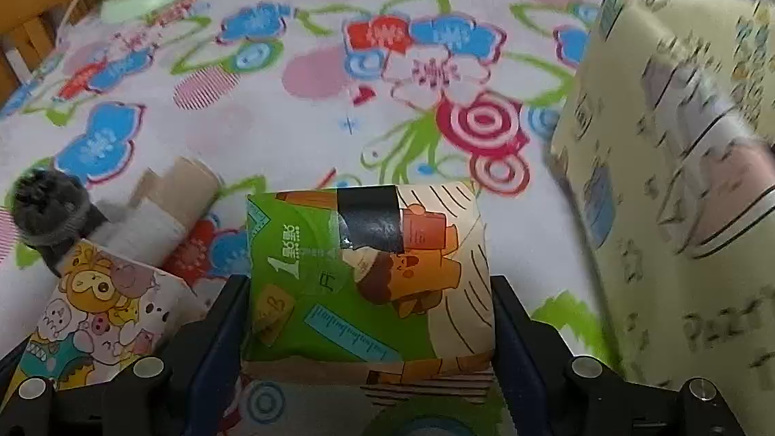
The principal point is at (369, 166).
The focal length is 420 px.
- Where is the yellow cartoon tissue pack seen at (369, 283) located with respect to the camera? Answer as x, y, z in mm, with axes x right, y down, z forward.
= 0, 28, 108
